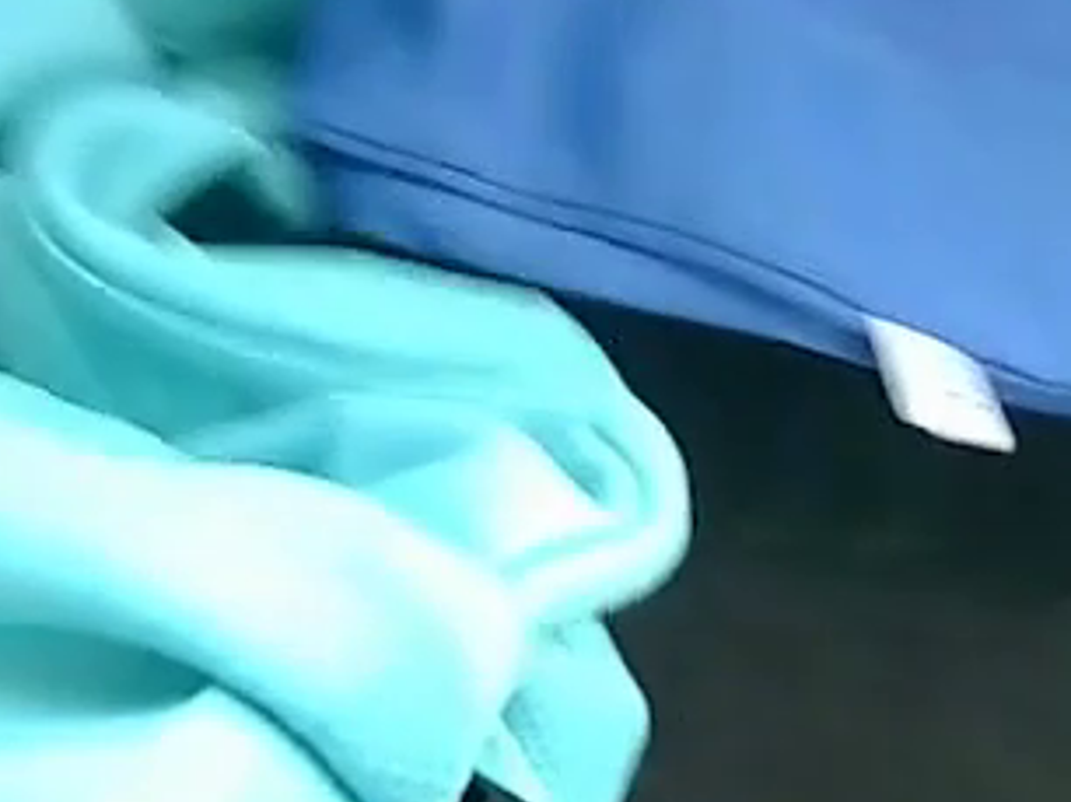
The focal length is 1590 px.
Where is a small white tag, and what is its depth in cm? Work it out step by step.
Pixel: (939, 379)
Edges: (918, 430), (954, 350)
Apparent size = √((954 - 918)² + (430 - 350)²) = 88 px
Physical size ≈ 1.3 cm
Distance = focal length × physical size / apparent size = 1590 × 1.3 / 88 = 23.5 cm
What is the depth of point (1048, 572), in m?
0.27
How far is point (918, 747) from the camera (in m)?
0.27
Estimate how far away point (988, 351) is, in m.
0.22
